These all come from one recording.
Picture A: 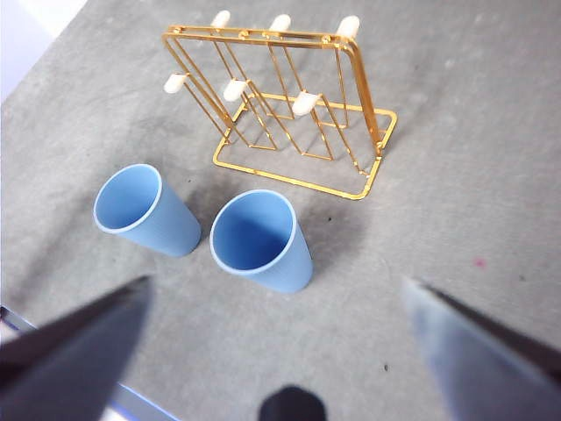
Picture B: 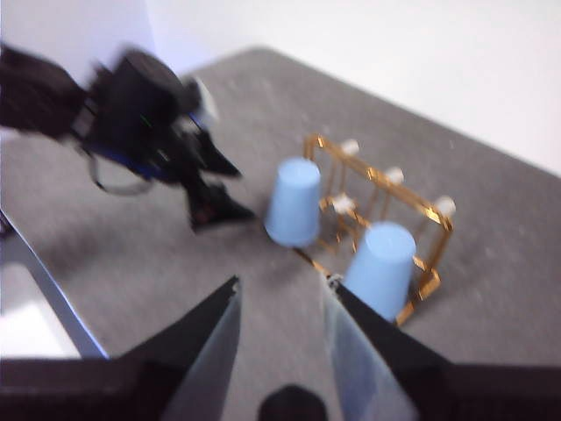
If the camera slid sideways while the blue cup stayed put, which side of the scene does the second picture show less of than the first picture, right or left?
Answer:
Right.
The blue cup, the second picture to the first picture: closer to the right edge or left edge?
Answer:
Left edge.
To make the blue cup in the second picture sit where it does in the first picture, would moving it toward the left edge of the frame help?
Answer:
Yes.
